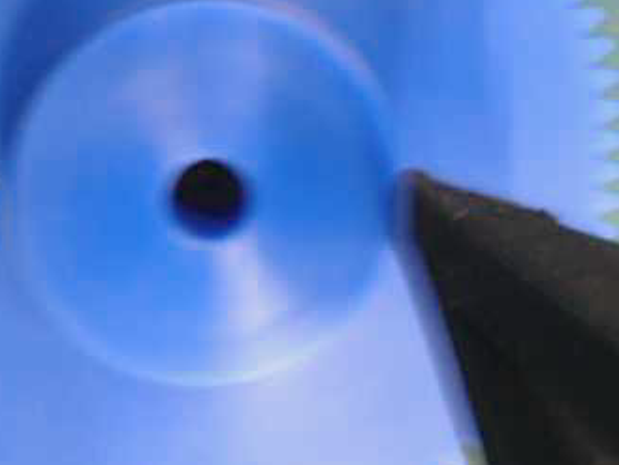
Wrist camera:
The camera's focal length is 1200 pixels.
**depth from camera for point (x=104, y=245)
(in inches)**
approximately 7 in

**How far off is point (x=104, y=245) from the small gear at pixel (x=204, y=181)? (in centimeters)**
approximately 2 cm

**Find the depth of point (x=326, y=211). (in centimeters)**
approximately 18 cm

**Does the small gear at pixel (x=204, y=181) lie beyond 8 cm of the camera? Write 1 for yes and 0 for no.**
1

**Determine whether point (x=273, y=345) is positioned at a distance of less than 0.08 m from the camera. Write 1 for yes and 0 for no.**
0

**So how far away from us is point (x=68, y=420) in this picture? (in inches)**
approximately 8 in

